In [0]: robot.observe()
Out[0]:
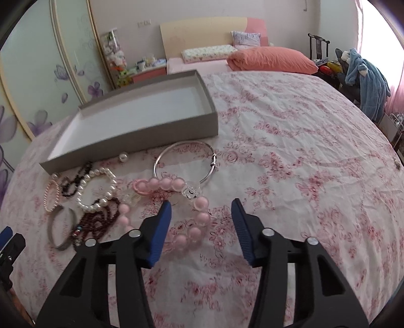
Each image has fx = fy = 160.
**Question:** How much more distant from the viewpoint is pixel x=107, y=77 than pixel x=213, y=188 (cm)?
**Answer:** From the viewpoint, pixel x=107, y=77 is farther than pixel x=213, y=188 by approximately 152.6 centimeters.

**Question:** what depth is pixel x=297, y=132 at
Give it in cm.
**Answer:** From the viewpoint of this photo, pixel x=297, y=132 is 18.9 centimeters away.

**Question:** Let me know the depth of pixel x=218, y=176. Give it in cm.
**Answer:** The distance between the lens and pixel x=218, y=176 is 15.9 centimeters.

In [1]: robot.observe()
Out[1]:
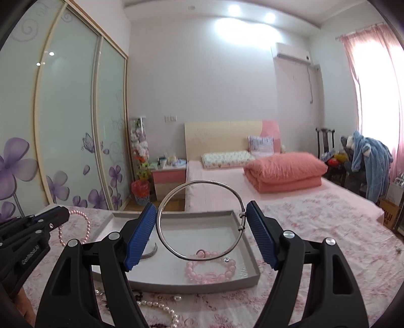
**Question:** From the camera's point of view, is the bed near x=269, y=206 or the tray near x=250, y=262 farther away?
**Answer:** When the tray near x=250, y=262 and the bed near x=269, y=206 are compared by camera distance, the farther is the bed.

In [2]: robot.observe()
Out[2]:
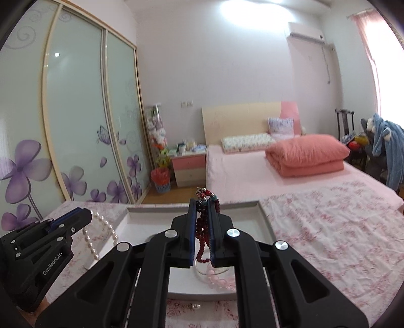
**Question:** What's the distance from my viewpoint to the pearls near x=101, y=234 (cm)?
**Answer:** Along the camera's viewing axis, the pearls near x=101, y=234 are 30.3 centimeters out.

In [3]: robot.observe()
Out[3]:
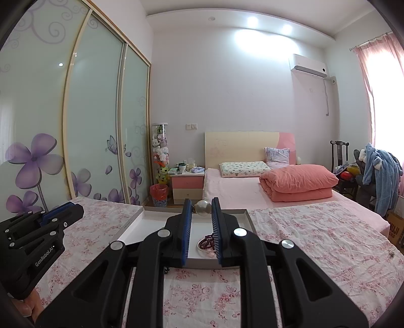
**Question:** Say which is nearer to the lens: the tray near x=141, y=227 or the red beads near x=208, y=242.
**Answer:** Weighing the tray near x=141, y=227 against the red beads near x=208, y=242 for camera distance, the nearer is the red beads.

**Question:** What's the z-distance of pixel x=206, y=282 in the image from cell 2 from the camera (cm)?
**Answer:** The camera sees pixel x=206, y=282 in the image from cell 2 at a depth of 18.6 centimeters.

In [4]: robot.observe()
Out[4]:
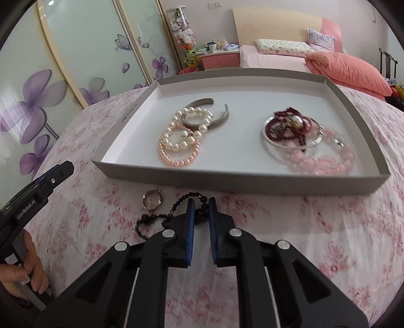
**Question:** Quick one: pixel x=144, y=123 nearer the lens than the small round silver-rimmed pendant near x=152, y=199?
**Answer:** No

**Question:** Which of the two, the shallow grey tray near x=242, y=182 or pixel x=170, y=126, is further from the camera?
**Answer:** Of the two, the shallow grey tray near x=242, y=182 and pixel x=170, y=126, the farther is pixel x=170, y=126.

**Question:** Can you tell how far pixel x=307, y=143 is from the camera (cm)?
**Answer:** As far as I can tell, pixel x=307, y=143 is 13.2 centimeters from the camera.

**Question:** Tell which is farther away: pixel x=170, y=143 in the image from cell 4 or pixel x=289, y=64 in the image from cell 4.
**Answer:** Looking at pixel x=170, y=143 in the image from cell 4 and pixel x=289, y=64 in the image from cell 4, the one further back is pixel x=289, y=64 in the image from cell 4.

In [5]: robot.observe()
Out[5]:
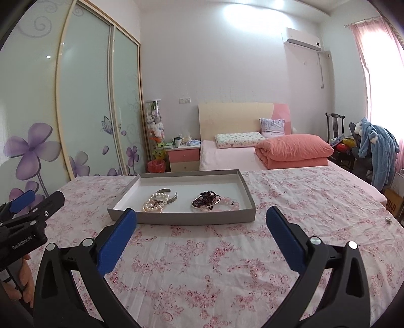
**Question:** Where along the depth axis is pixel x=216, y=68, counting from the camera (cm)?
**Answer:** The distance from the camera to pixel x=216, y=68 is 208.0 centimeters.

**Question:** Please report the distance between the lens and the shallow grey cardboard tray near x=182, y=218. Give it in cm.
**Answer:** The depth of the shallow grey cardboard tray near x=182, y=218 is 29.1 centimeters.

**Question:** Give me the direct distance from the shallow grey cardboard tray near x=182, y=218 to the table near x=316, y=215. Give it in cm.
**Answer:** The 3D distance between the shallow grey cardboard tray near x=182, y=218 and the table near x=316, y=215 comes to 29.8 centimeters.

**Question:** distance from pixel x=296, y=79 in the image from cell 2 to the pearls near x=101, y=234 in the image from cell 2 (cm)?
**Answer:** The vector from pixel x=296, y=79 in the image from cell 2 to the pearls near x=101, y=234 in the image from cell 2 has a length of 284.9 centimeters.

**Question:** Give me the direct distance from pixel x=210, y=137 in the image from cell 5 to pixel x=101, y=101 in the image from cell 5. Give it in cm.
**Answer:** Measured point to point, pixel x=210, y=137 in the image from cell 5 and pixel x=101, y=101 in the image from cell 5 are 161.0 centimeters apart.

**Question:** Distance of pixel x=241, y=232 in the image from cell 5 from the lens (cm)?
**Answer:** Pixel x=241, y=232 in the image from cell 5 sits 27.0 centimeters from the camera.

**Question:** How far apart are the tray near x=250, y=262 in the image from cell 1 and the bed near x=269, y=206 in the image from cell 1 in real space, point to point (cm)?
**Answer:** The Euclidean distance from the tray near x=250, y=262 in the image from cell 1 to the bed near x=269, y=206 in the image from cell 1 measures 24.7 centimeters.

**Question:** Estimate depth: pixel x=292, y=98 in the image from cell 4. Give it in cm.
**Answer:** The photo places pixel x=292, y=98 in the image from cell 4 at a depth of 19.7 centimeters.

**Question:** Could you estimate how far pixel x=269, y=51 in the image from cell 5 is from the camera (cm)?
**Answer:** The range from the camera to pixel x=269, y=51 in the image from cell 5 is 191.1 centimeters.

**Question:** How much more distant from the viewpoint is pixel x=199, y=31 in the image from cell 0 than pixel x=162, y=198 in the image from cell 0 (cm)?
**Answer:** The depth gap between pixel x=162, y=198 in the image from cell 0 and the farther pixel x=199, y=31 in the image from cell 0 is 135.5 centimeters.

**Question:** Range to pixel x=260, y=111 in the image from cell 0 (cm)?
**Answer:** The camera sees pixel x=260, y=111 in the image from cell 0 at a depth of 22.8 centimeters.

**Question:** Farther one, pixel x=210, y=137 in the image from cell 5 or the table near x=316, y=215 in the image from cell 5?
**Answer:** From the camera's viewpoint, the farther of pixel x=210, y=137 in the image from cell 5 and the table near x=316, y=215 in the image from cell 5 is pixel x=210, y=137 in the image from cell 5.

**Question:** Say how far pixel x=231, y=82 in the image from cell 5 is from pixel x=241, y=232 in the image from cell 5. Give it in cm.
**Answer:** As the crow flies, pixel x=231, y=82 in the image from cell 5 to pixel x=241, y=232 in the image from cell 5 is 236.4 centimeters.

